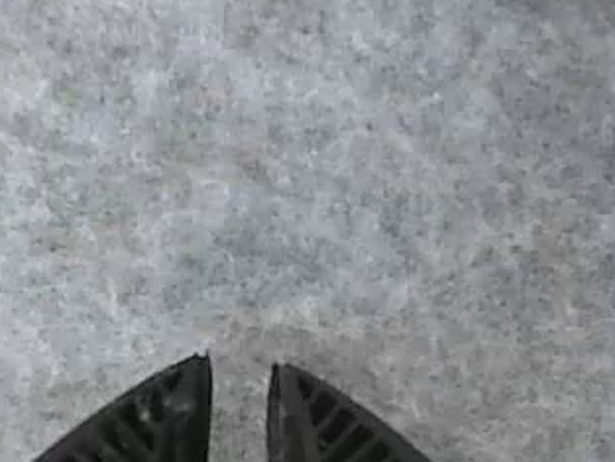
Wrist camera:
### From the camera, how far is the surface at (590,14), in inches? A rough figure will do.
roughly 6 inches

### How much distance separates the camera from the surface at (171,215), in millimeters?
roughly 139 millimeters

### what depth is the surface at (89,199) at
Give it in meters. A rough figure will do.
roughly 0.14 meters

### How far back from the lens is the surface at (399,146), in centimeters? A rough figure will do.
roughly 14 centimeters

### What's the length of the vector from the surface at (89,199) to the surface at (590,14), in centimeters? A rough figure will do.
roughly 9 centimeters

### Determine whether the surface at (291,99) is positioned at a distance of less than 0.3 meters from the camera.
yes

